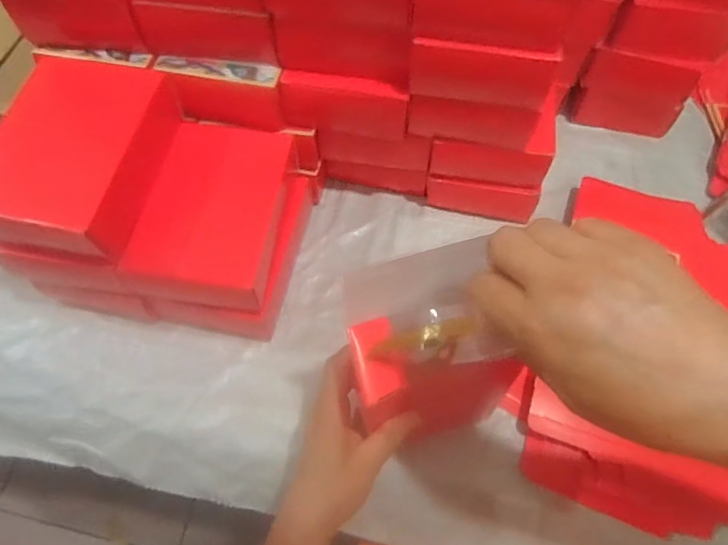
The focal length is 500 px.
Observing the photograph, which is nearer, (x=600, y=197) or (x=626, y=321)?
(x=626, y=321)

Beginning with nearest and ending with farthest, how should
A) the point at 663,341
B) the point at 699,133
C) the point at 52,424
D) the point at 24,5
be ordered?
the point at 663,341
the point at 24,5
the point at 52,424
the point at 699,133

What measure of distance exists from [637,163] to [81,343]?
2.203ft

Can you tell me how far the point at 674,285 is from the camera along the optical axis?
22.1cm

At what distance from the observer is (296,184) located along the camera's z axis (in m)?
0.539

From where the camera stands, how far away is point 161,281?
433mm

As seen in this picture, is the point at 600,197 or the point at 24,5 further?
the point at 600,197

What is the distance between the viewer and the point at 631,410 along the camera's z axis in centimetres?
21.2

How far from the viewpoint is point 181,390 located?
1.626 feet

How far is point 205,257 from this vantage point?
1.424 ft

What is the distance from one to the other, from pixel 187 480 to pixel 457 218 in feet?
1.326

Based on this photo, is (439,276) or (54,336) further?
(54,336)

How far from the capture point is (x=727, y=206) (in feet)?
1.859

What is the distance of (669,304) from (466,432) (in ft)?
0.956

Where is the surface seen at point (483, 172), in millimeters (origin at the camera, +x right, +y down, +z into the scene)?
(128, -107, 536)

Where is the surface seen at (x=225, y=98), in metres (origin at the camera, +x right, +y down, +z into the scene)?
(-0.130, -0.164, 0.473)

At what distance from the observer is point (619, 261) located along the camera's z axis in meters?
0.228

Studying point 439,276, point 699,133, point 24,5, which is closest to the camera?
point 439,276

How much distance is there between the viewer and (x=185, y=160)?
18.32 inches

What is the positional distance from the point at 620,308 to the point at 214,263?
0.324 meters

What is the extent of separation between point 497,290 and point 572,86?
18.44 inches

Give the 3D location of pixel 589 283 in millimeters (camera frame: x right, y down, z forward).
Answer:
(101, 5, 224)

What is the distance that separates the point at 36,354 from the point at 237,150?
295 mm
